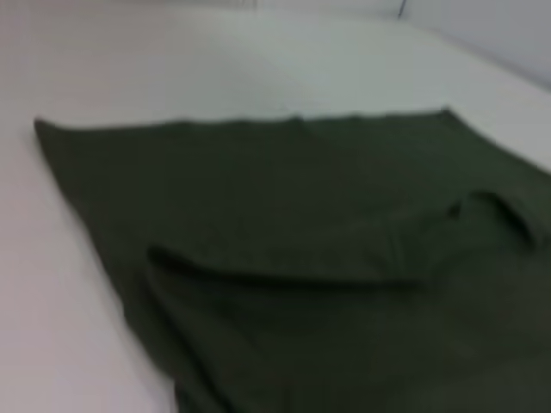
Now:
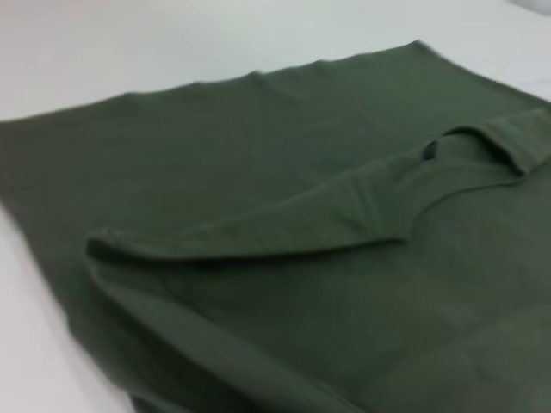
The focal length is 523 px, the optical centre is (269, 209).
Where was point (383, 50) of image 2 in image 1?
[414, 112]
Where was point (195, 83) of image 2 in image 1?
[242, 118]
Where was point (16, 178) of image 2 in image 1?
[81, 182]
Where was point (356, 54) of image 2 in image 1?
[390, 113]
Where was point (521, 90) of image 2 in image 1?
[539, 167]
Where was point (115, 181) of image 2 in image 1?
[168, 198]
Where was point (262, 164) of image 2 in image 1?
[299, 201]
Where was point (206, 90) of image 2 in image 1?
[251, 127]
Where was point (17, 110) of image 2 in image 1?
[83, 121]
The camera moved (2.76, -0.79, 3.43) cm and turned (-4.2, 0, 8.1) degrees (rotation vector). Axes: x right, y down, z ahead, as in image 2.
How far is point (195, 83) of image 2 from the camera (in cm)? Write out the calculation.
In image 1: (242, 118)
Lens distortion: small
Without the rotation = (242, 118) rotated by (4.2, 0, -8.1) degrees = (226, 83)
Disparity in x = 226 - 195 = 31 px
Pixels from centre = 226 - 269 = -43 px
Depth = (focal length × move right - pixels from centre × move ahead) / disparity = (523 × 2.76 - (-43) × 3.43) / 31 = (1443.48 - (-147.49)) / 31 = 1590.97 / 31 = 51.3 cm
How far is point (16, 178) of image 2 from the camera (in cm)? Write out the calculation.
In image 1: (81, 182)
Lens distortion: small
Without the rotation = (81, 182) rotated by (4.2, 0, -8.1) degrees = (75, 170)
Disparity in x = 75 - 16 = 59 px
Pixels from centre = 75 - 269 = -194 px
Depth = (focal length × move right - pixels from centre × move ahead) / disparity = (523 × 2.76 - (-194) × 3.43) / 59 = (1443.48 - (-665.42)) / 59 = 2108.9 / 59 = 35.7 cm
